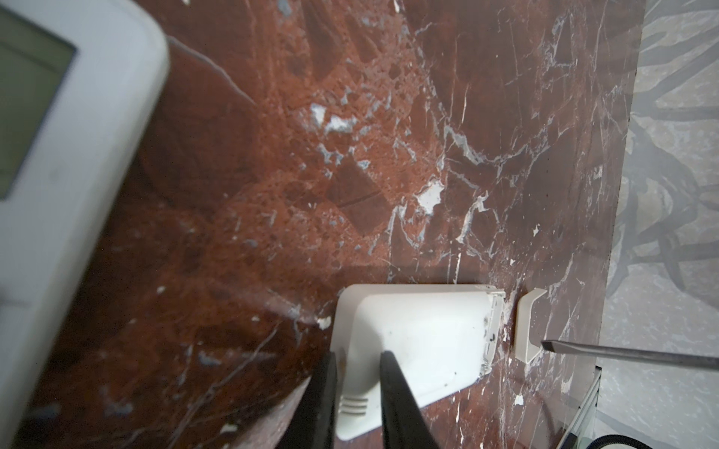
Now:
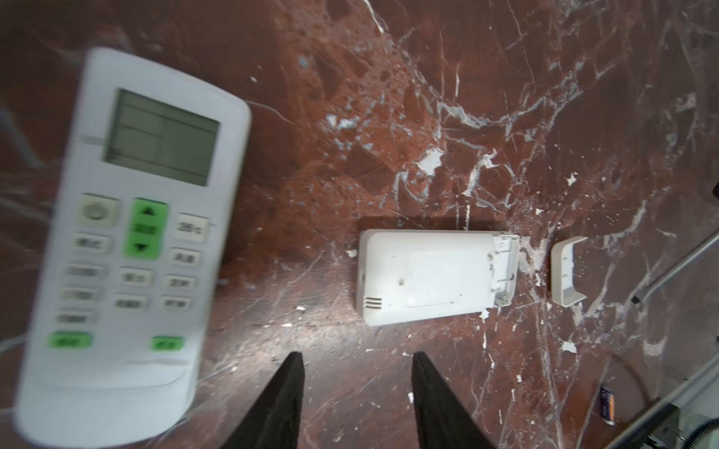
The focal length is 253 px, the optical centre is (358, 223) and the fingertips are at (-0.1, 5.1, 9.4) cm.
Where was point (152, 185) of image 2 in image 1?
out of view
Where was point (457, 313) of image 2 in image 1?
[447, 395]
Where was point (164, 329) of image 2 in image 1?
out of view
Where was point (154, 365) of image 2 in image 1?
out of view
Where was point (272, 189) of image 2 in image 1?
[199, 213]
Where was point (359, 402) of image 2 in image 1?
out of view
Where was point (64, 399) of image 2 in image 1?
out of view
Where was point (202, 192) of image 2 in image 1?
out of view
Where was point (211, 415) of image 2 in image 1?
out of view
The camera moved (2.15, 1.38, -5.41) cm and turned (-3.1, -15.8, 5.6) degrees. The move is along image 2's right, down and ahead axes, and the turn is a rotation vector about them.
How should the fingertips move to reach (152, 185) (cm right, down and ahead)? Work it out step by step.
Same point in image 1: out of view, so can't triangulate
Estimated depth ≈ 10.1 cm
Right of the camera = (x - centre x) * depth / focal length = (152 - 358) * 10.1 / 253 = -8.2 cm
Down from the camera = (y - centre y) * depth / focal length = (185 - 223) * 10.1 / 253 = -1.5 cm
From the fingertips = (right, down, depth) - fingertips = (-8.2, -1.5, 10.1) - (-0.1, 5.1, 9.4) = (-8.1, -6.6, 0.7) cm
Would closing now pinch that exact spot? no
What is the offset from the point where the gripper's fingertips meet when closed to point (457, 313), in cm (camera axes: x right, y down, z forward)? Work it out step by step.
Same point in image 1: (447, 395)
Lens distortion: small
With the camera's turn undone = (447, 395) rotated by (3.1, 15.8, -5.6) degrees = (550, 387)
Parallax in x = 550 - 457 = 93 px
Pixels from centre = 550 - 358 = 192 px
Depth = (focal length * move right - pixels from centre * move ahead) / parallax = (253 * 2.15 - 192 * (-5.41)) / 93 = (543.95 - (-1038.72)) / 93 = 1582.67 / 93 = 17.0 cm
Right of the camera ≈ 6.7 cm
Down from the camera ≈ 5.7 cm
From the fingertips = (right, down, depth) - fingertips = (6.7, 5.7, 17.0) - (-0.1, 5.1, 9.4) = (6.8, 0.6, 7.6) cm
Would closing now pinch that exact spot? no
